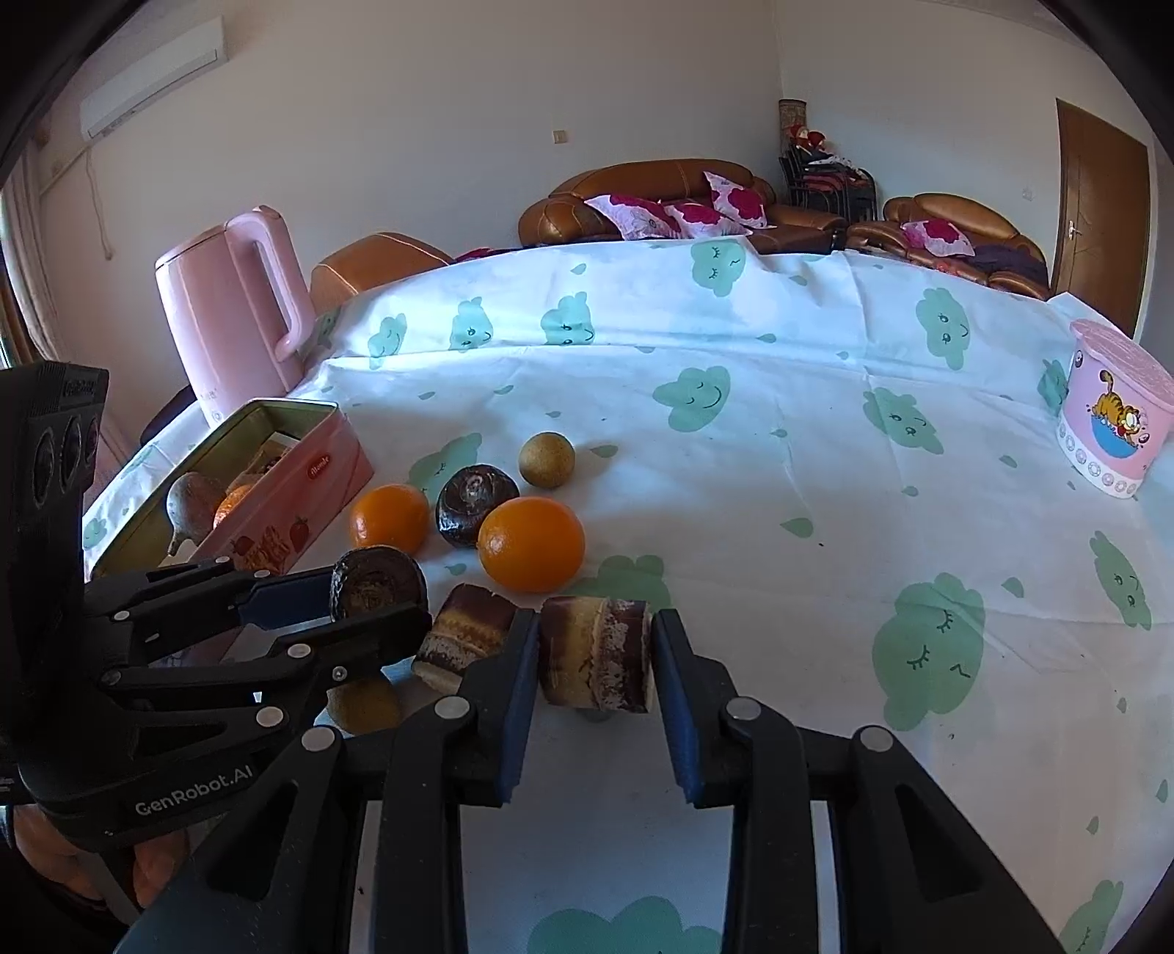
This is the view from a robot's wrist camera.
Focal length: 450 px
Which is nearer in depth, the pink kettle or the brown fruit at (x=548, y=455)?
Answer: the brown fruit
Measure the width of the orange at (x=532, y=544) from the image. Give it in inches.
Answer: 1.5 in
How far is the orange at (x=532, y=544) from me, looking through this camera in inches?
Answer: 6.0 in
